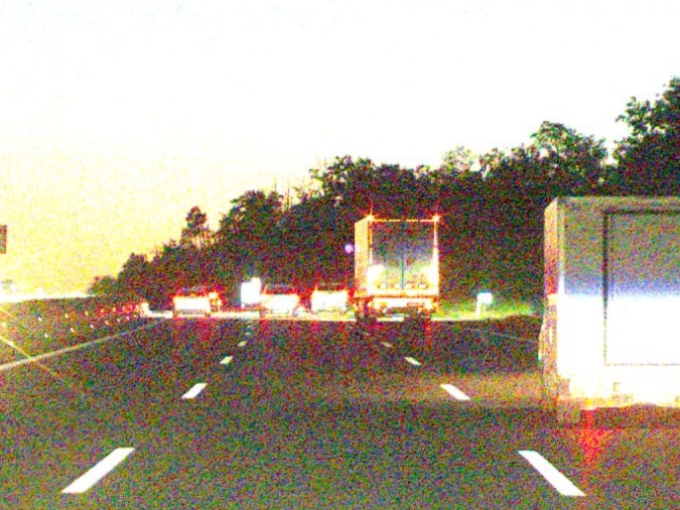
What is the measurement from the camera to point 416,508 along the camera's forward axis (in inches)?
885

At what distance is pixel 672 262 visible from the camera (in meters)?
33.9

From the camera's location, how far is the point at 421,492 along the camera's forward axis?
79.9 feet

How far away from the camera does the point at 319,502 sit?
2320 cm

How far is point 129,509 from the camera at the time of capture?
22.3m

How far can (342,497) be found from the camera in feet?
77.8

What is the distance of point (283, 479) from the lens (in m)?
25.9
